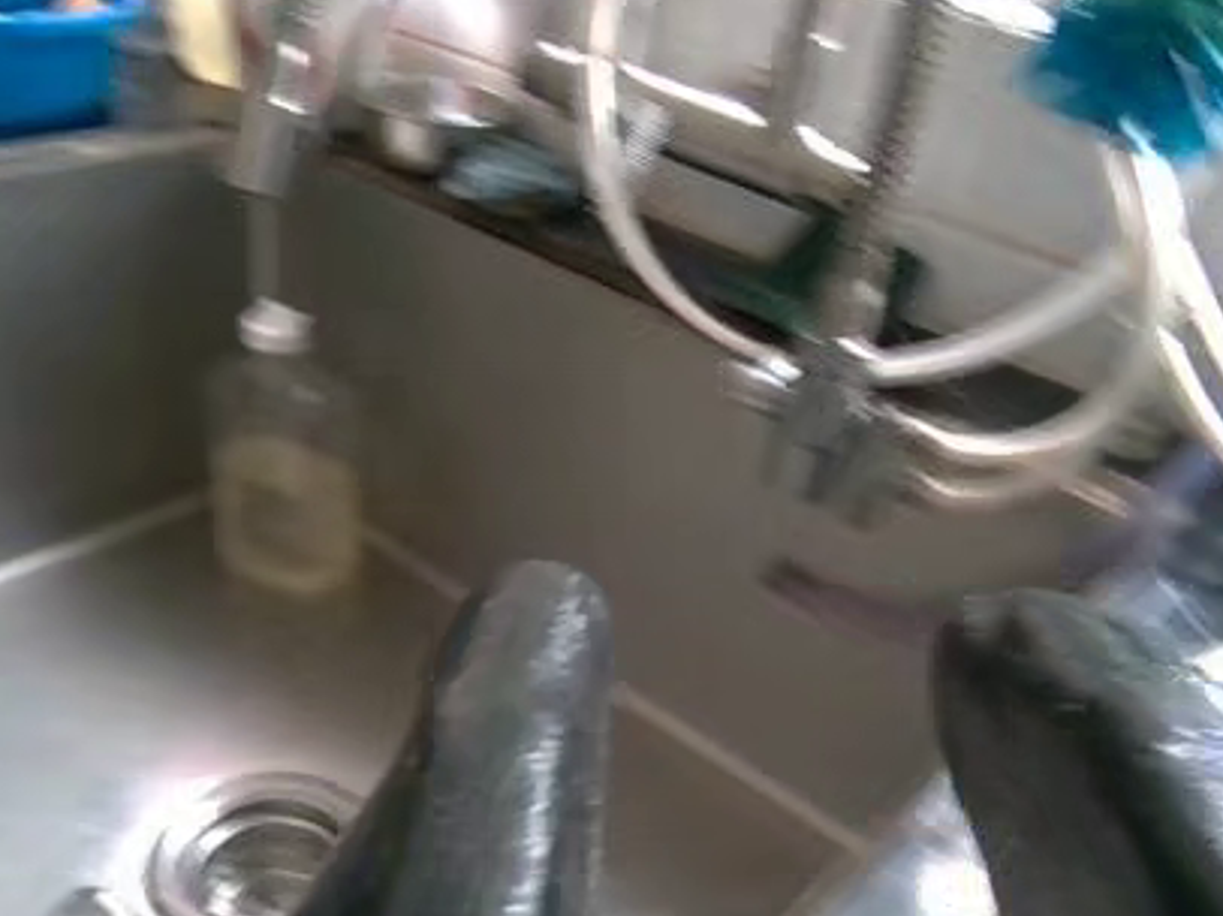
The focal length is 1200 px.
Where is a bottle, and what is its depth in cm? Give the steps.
Pixel: (281, 408)
Opposite edges: (213, 451), (355, 443)
Span in pixels = √((355 - 213)² + (451 - 443)²) = 142 px
Physical span ≈ 7.9 cm
Distance = focal length × physical span / span in pixels = 1200 × 7.9 / 142 = 66.8 cm
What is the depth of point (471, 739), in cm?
7.0
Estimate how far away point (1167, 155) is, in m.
0.299
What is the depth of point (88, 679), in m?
0.635
